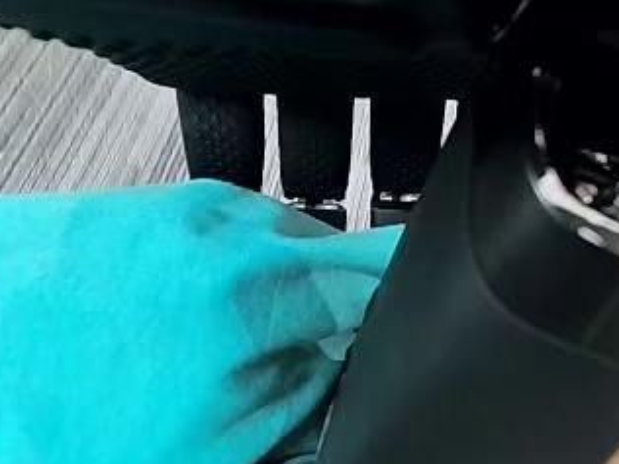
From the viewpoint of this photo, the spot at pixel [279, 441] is 9 cm away.
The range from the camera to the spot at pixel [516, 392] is 7 cm.
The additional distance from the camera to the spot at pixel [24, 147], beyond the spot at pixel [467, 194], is 62 cm.
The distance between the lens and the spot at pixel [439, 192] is 7 cm.
